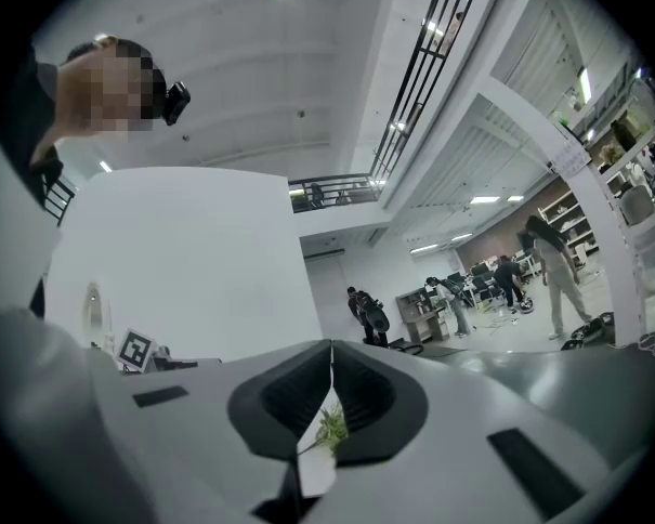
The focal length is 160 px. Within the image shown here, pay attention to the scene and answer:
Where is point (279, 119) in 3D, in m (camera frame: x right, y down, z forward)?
(-1.428, -4.218, 3.807)

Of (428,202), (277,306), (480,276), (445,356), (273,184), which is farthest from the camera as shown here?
(480,276)

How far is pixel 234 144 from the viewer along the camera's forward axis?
4.09m

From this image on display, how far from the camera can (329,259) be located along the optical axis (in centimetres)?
396.0

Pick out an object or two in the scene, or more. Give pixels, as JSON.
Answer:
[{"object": "flower", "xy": [331, 427]}]

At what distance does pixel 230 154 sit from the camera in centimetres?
433.5

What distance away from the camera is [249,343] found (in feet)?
2.30

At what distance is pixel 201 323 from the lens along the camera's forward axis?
2.299 ft

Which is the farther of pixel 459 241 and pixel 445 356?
pixel 459 241

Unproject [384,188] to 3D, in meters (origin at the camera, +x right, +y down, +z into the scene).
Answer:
(1.030, -1.313, 2.688)

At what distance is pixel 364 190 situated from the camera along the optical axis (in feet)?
11.24

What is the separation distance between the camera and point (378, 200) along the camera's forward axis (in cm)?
300.0

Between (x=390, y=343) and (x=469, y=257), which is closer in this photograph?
(x=390, y=343)

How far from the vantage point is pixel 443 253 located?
5868 mm

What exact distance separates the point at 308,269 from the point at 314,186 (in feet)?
6.08

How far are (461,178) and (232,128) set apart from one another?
19.762 ft

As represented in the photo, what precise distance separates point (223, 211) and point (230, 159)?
539.9 cm

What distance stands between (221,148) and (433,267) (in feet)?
28.37
